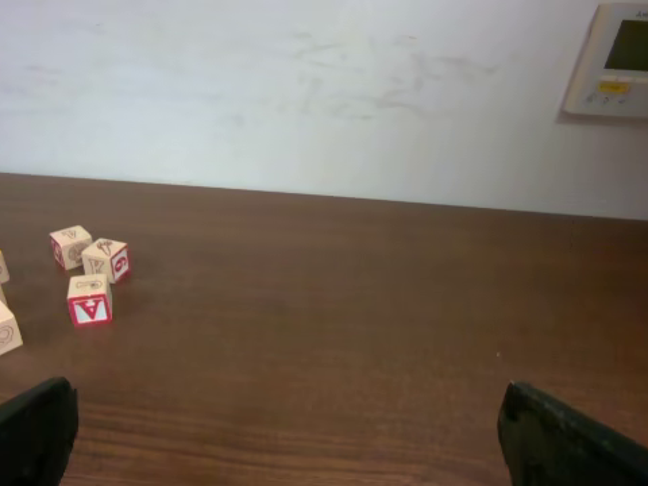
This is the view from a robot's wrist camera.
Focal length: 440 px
| the spot at (425,265) depth value (millimetres) | 496 |
| the spot at (89,47) depth value (millimetres) | 526 |
| the spot at (155,456) depth value (millimetres) | 257 |
| the spot at (24,448) depth value (millimetres) | 73 |
| the spot at (578,95) depth value (millimetres) | 570 |
| the spot at (70,169) depth value (millimetres) | 604 |
| Distance (the spot at (425,265), the spot at (24,448)) (millimetres) | 454 |
